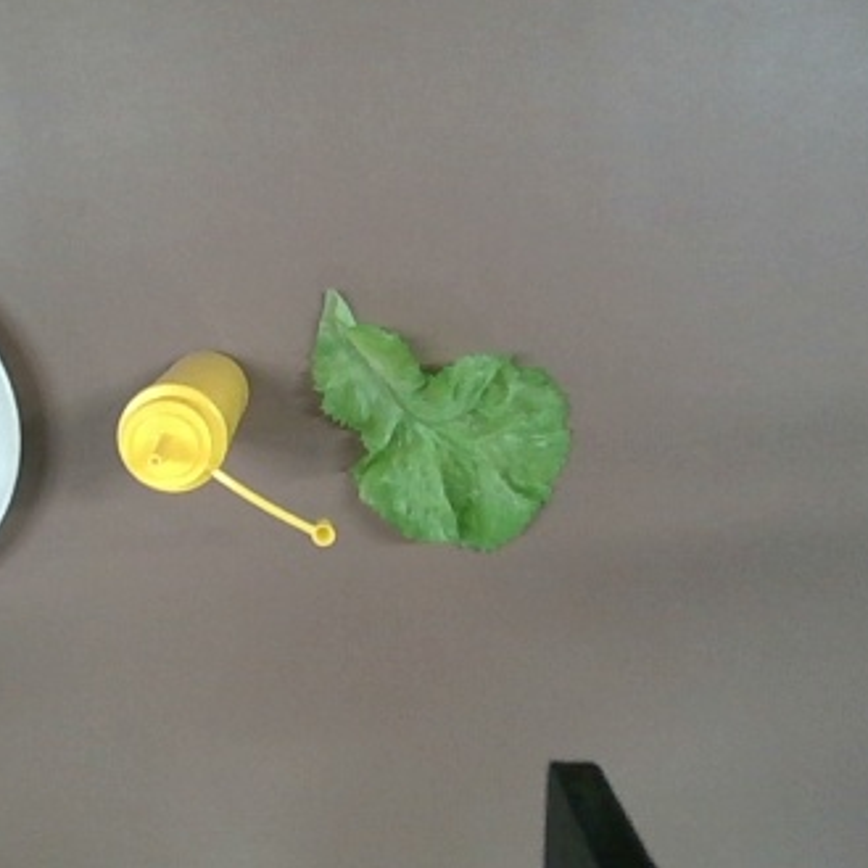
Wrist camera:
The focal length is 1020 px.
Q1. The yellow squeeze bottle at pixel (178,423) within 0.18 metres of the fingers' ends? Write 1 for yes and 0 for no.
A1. 0

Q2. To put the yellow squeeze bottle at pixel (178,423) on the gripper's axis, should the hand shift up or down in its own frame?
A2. Up.

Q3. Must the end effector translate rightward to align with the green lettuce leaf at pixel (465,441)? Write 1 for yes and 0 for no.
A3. 1

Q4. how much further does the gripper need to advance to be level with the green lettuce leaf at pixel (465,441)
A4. Roughly 40.2 centimetres.

